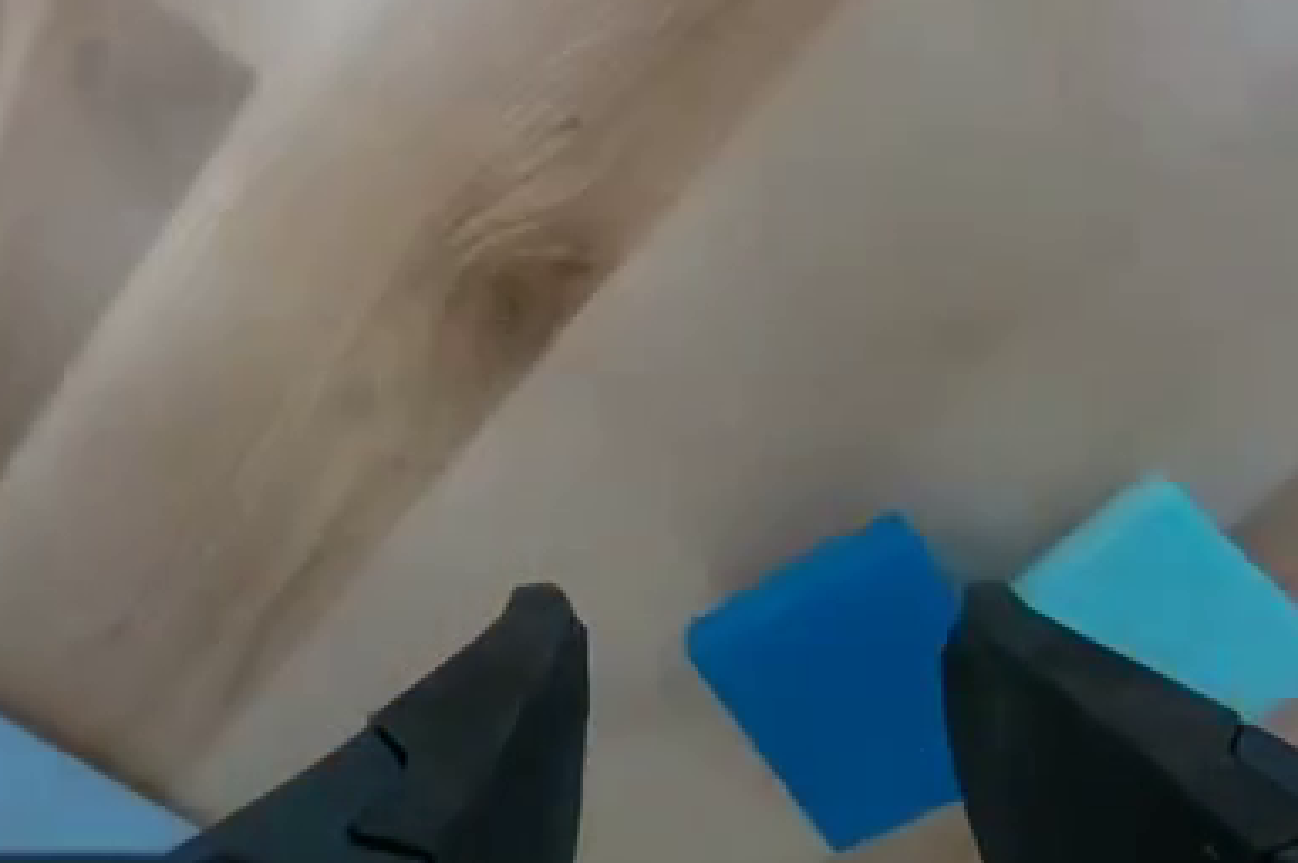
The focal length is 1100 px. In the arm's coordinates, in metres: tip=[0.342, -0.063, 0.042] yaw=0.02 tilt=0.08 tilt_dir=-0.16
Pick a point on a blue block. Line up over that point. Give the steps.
Blue block: pixel (837, 679)
Going straight down, the gripper lands at: (716, 493)
Offset right in the picture ≈ 0.014 m
Offset up in the picture ≈ -0.017 m
Picture right, in the arm's axes = (cos(yaw), sin(yaw)) = (cos(0.02), sin(0.02)) = (1.000, 0.020)
Picture up, in the arm's axes = (-sin(yaw), cos(yaw)) = (-0.020, 1.000)
Move = offset right · picture right + offset up · picture up = 0.014 · (1.000, 0.020) + (-0.017) · (-0.020, 1.000) = (0.014, -0.017) m
Target = tip + move = (0.342, -0.063) + (0.014, -0.017) = (0.356, -0.080) m
Length of the move = √(0.014² + (-0.017)²) = 0.022 m
Lined up already (within 0.02 m)? 0.022 ≥ 0.02, so no
